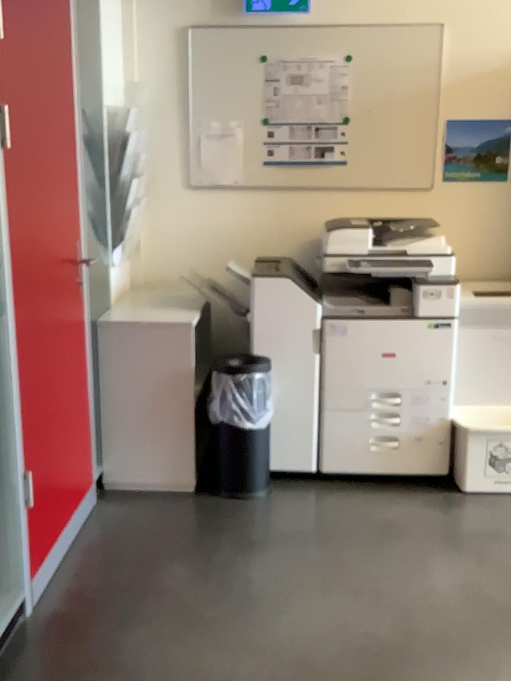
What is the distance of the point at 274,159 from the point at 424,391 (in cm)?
137

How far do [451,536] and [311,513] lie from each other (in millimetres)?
596

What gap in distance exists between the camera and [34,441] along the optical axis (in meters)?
3.37

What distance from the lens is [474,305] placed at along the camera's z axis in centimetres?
439

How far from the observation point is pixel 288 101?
4747mm

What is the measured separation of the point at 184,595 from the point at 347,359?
4.63 ft

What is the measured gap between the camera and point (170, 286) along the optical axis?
4.78 metres

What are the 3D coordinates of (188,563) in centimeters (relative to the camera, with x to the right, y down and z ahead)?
(-25, 83, 361)

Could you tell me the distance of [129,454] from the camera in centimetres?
427

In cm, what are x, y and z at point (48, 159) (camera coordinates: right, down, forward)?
(-71, -62, 337)

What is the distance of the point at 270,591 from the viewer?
3.39 meters

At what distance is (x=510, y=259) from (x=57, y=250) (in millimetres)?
2403

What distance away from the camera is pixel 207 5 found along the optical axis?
4695 mm

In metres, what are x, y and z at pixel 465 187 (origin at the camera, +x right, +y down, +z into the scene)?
(1.01, -0.74, 4.79)

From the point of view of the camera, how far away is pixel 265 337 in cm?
431

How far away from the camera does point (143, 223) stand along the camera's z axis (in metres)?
4.86
